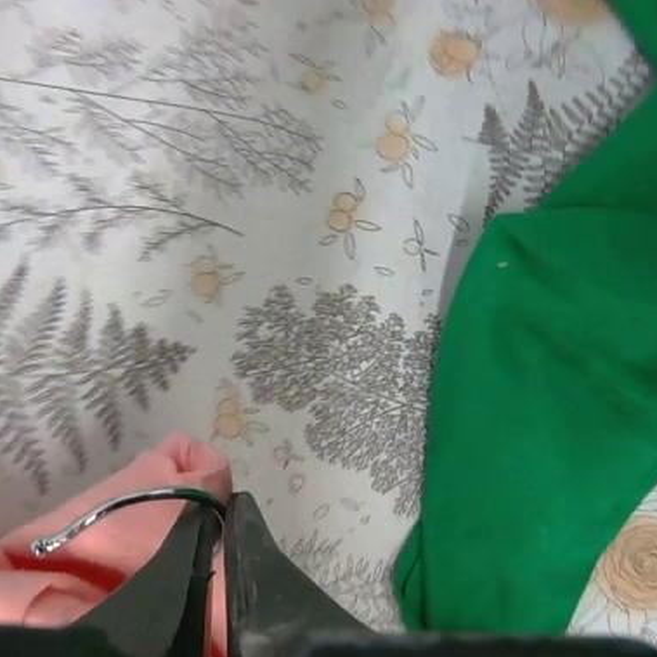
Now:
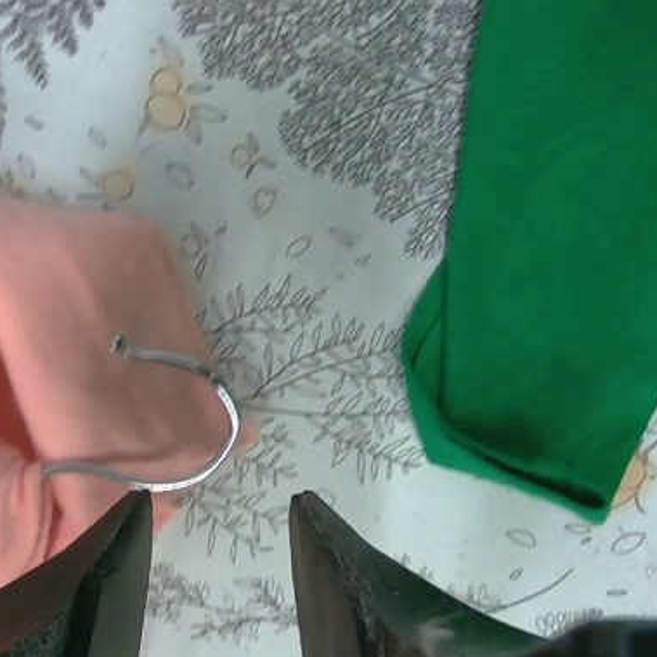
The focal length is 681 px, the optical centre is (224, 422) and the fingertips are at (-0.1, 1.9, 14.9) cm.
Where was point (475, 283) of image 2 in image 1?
[442, 535]
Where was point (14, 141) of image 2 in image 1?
[128, 446]
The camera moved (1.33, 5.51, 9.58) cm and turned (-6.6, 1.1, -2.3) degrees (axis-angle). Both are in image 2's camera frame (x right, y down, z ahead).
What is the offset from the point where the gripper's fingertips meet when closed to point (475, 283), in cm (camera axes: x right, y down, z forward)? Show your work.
Same point in image 1: (442, 535)
Lens distortion: small
Without the rotation = (442, 535) rotated by (6.6, -1.1, 2.3) degrees = (422, 463)
Shift in y = 463 - 283 = 180 px
Pixels from centre = 463 - 422 = 41 px
Depth = (focal length * move down - pixels from centre * move ahead) / shift = (681 * 5.51 - 41 * 9.58) / 180 = (3752.31 - 392.78) / 180 = 3359.53 / 180 = 18.7 cm
Right of the camera = (x - centre x) * depth / focal length = (475 - 224) * 18.7 / 681 = 6.9 cm
Down from the camera = (y - centre y) * depth / focal length = (283 - 422) * 18.7 / 681 = -3.8 cm
Offset = (right, down, depth) - fingertips = (6.9, -3.8, 18.7) - (-0.1, 1.9, 14.9) = (7.0, -5.7, 3.8) cm
If I closed now, would that point be between the fingertips? no
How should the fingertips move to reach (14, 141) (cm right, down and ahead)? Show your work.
Same point in image 1: (128, 446)
Lens distortion: small
Without the rotation = (128, 446) rotated by (6.6, -1.1, 2.3) degrees = (115, 363)
Shift in y = 363 - 141 = 222 px
Pixels from centre = 363 - 422 = -59 px
Depth = (focal length * move down - pixels from centre * move ahead) / shift = (681 * 5.51 - (-59) * 9.58) / 222 = (3752.31 - (-565.22)) / 222 = 4317.53 / 222 = 19.4 cm
Right of the camera = (x - centre x) * depth / focal length = (14 - 224) * 19.4 / 681 = -6.0 cm
Down from the camera = (y - centre y) * depth / focal length = (141 - 422) * 19.4 / 681 = -8.0 cm
Offset = (right, down, depth) - fingertips = (-6.0, -8.0, 19.4) - (-0.1, 1.9, 14.9) = (-5.9, -9.9, 4.5) cm
If I closed now, would that point be between the fingertips? no
